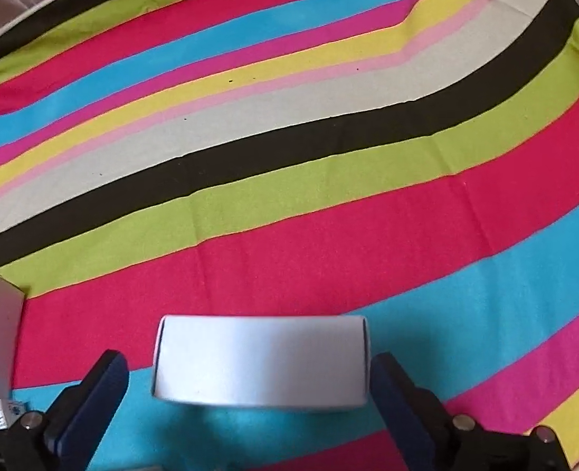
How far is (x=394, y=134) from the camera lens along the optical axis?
237 mm

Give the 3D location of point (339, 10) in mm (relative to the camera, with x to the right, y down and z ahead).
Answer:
(73, -287, 340)

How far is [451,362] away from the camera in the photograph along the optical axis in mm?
145

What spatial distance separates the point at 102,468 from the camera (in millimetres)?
118

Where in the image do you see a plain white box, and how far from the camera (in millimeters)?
(259, 361), 113 millimeters

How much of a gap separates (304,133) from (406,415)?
0.686 feet

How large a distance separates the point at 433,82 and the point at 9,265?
1.345 feet

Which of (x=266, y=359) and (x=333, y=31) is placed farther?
(x=333, y=31)

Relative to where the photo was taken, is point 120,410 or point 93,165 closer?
point 120,410

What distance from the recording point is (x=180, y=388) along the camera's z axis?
10.7 centimetres

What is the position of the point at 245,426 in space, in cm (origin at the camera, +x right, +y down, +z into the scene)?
(-1.9, 9.1, 13.5)

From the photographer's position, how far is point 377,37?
0.31 m

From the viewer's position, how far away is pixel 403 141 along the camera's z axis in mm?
232

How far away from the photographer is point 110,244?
197 millimetres

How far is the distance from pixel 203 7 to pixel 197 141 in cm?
25.7

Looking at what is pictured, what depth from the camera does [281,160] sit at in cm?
22.7

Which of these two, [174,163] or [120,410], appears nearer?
[120,410]

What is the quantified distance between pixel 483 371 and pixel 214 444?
0.14 meters
